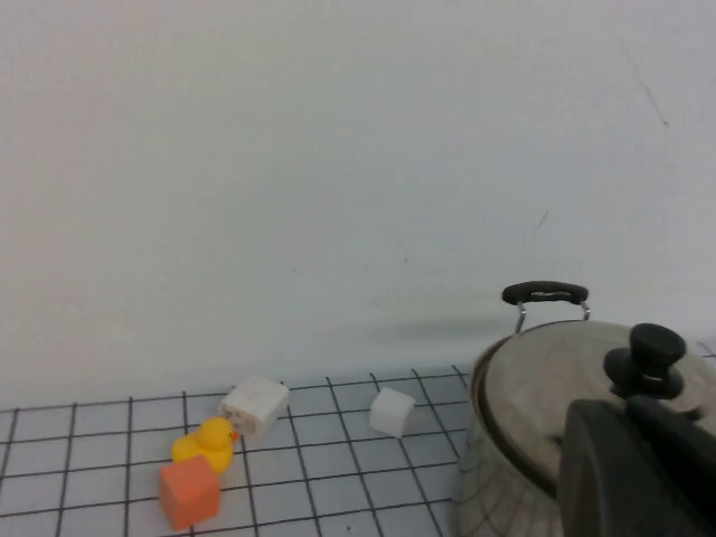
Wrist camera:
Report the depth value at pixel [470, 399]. I'd estimate 52 centimeters.
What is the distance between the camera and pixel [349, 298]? Pixel [349, 298] sits about 71 centimeters away.
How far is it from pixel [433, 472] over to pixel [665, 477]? Roughly 58 centimeters.
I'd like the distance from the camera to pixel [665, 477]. That's 8 centimeters.
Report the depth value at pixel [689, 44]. Maybe 65 centimeters.
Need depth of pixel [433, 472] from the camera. The camera is 64 centimeters from pixel [433, 472].
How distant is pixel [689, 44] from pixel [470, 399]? Estimated: 41 centimeters.
